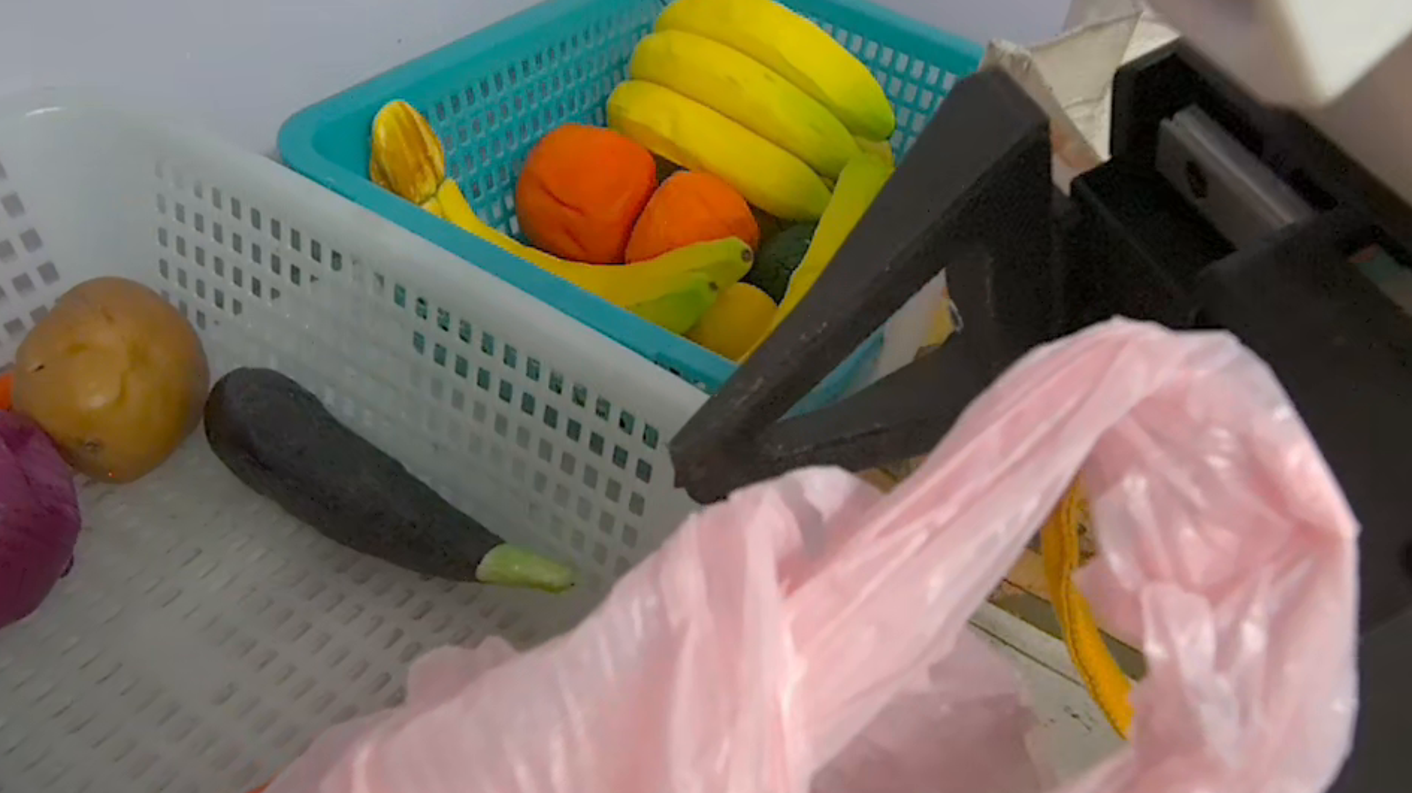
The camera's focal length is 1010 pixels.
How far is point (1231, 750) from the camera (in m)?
0.094
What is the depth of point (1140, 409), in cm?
10.0
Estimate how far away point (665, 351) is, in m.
0.363
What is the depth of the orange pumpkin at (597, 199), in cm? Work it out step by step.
True size ≈ 6.4 cm
Endpoints: (524, 166), (638, 217)
Apparent size = sqrt((638 - 524)^2 + (217 - 166)^2) = 125 px
Distance from the camera = focal length * true size / apparent size = 1010 * 6.4 / 125 = 51.7 cm
